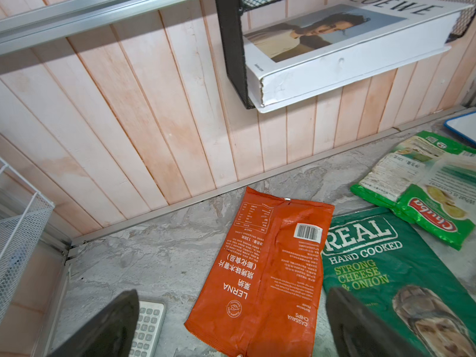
the way the calculator has to move sideways to be horizontally centred in the shot: right.
The vertical direction in the image that takes the gripper away from the calculator is up.
The sideways direction that takes the gripper away from the dark green bag at (x=379, y=261) is left.
From the jaws, the orange-red chip bag at (x=252, y=316) is off to the right as seen in the photo.
